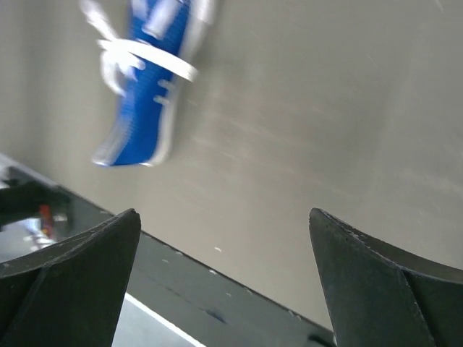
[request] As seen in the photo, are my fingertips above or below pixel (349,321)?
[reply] Above
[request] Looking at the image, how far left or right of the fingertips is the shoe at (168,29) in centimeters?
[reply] Left by 5.4 centimetres
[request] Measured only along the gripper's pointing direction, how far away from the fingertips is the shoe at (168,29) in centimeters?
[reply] About 18.9 centimetres
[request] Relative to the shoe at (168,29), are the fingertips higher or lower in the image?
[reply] Lower
